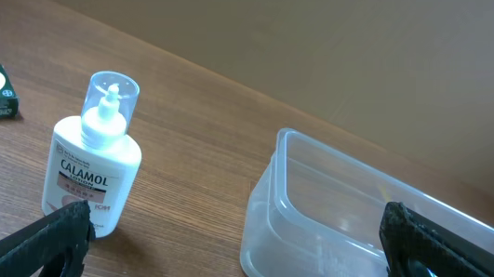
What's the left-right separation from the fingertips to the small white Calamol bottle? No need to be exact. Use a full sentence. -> The lateral move that lines the hand up with the small white Calamol bottle is 9 cm left.
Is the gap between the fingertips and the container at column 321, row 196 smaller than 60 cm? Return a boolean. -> True
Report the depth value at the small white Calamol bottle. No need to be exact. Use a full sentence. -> Measured from the camera, the small white Calamol bottle is 19 cm away.
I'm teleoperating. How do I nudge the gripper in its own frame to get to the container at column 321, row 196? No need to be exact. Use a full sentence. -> Using the gripper's own axes, the move from the fingertips to the container at column 321, row 196 is 10 cm right, 18 cm down and 21 cm forward.
